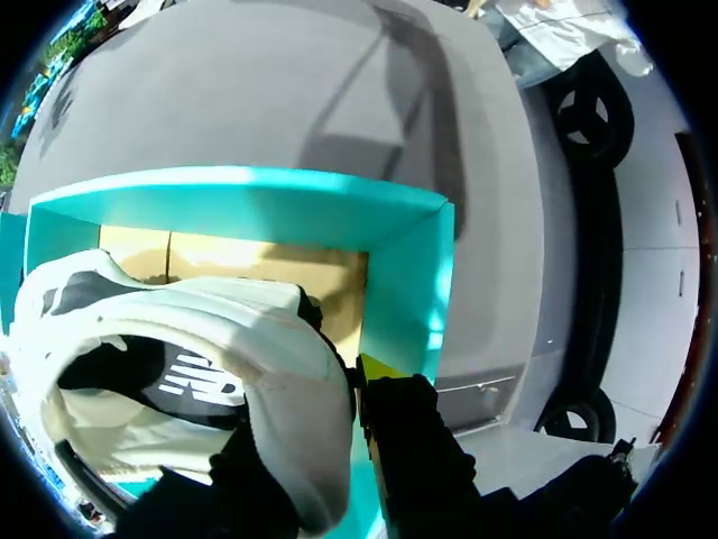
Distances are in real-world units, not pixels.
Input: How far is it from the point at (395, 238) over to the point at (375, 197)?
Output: Roughly 6.4 cm
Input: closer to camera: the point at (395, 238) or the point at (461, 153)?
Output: The point at (395, 238)
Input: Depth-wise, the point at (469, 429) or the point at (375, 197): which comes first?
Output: The point at (375, 197)
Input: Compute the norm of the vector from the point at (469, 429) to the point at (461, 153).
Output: Roughly 39.2 cm
